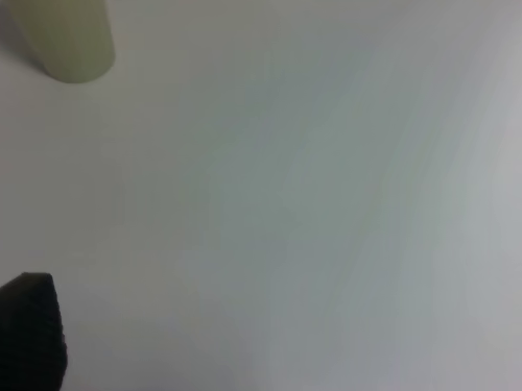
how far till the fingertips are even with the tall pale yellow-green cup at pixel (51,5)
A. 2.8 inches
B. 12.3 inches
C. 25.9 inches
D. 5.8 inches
B
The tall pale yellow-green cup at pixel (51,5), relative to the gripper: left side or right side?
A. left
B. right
A
